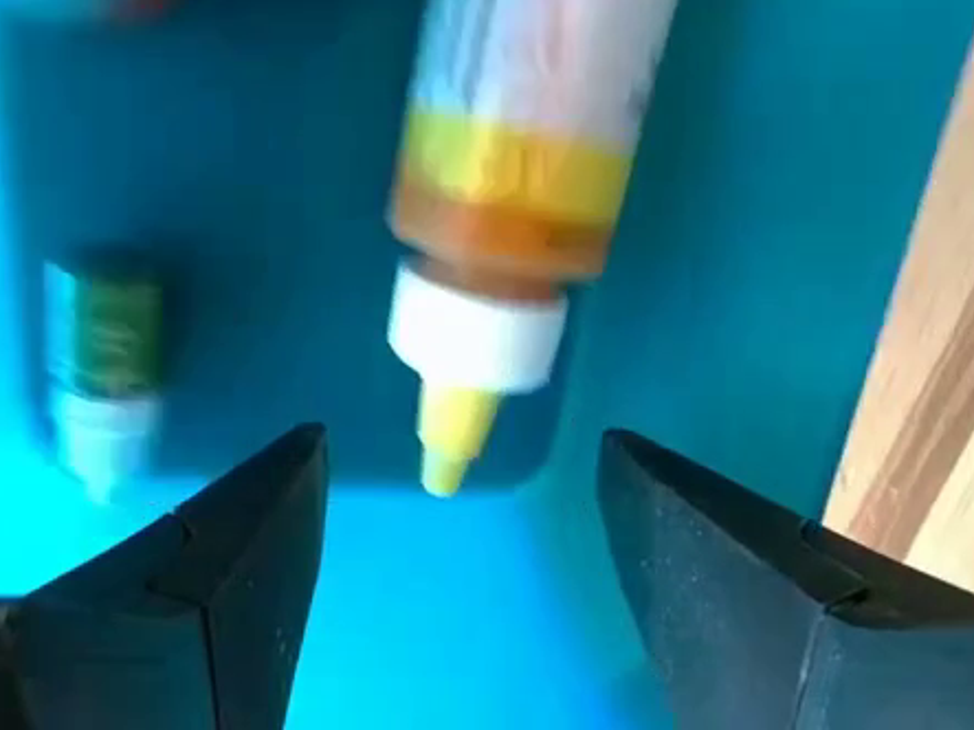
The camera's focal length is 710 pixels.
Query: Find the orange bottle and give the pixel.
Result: (537, 148)
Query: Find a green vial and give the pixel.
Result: (106, 359)
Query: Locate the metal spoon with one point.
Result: not in view
